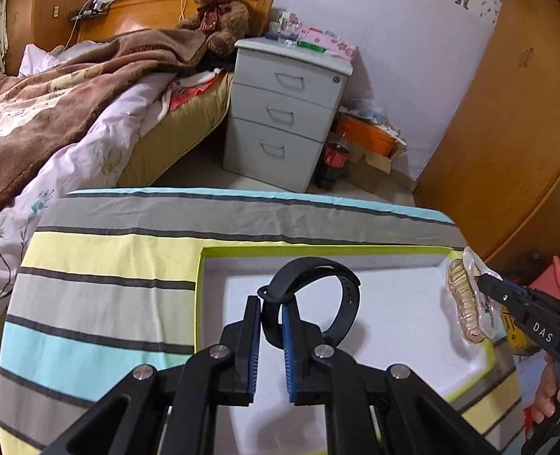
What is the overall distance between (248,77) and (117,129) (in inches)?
20.94

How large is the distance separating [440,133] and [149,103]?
137.0cm

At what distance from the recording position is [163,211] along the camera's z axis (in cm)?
22.7

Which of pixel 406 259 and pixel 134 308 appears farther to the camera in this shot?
pixel 406 259

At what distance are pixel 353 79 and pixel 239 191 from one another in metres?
1.140

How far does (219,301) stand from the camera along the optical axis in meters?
0.181

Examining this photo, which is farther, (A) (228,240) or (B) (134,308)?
(A) (228,240)

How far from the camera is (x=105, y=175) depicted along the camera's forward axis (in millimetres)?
384

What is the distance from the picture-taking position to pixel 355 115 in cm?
106.5

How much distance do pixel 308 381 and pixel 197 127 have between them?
32.37 inches

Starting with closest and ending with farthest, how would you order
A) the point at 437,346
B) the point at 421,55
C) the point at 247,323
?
the point at 247,323 < the point at 437,346 < the point at 421,55

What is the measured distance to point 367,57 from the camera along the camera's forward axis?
0.960 meters

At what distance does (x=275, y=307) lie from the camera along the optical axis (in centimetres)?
11.3

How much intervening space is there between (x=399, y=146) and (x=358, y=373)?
3.924 ft

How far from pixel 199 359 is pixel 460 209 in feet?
3.483

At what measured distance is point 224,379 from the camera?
2.63 inches

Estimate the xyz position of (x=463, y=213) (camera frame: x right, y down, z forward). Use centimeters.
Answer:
(72.0, -6.3, 78.4)

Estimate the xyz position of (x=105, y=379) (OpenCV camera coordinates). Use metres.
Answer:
(-0.122, 0.106, 0.117)

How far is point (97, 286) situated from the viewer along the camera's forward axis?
0.160 metres

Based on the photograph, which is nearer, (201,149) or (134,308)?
(134,308)

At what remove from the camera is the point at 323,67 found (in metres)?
0.685

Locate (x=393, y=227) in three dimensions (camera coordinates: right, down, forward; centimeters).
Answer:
(14.4, -0.1, 29.4)

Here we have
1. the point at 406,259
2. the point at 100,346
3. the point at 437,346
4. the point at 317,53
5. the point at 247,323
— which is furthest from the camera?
the point at 317,53
